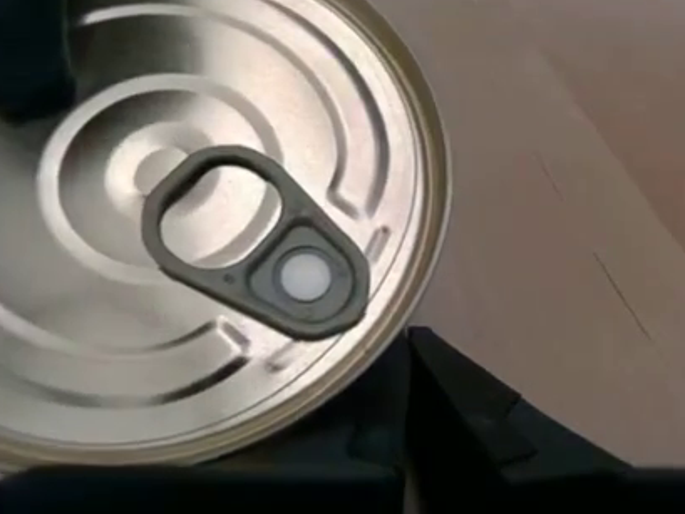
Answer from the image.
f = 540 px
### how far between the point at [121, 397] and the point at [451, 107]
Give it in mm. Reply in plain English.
The distance is about 120 mm.

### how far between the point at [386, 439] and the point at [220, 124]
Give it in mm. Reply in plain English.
The distance is about 55 mm.

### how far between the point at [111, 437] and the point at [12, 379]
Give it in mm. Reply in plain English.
The distance is about 16 mm.

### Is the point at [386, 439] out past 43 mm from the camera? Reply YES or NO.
YES

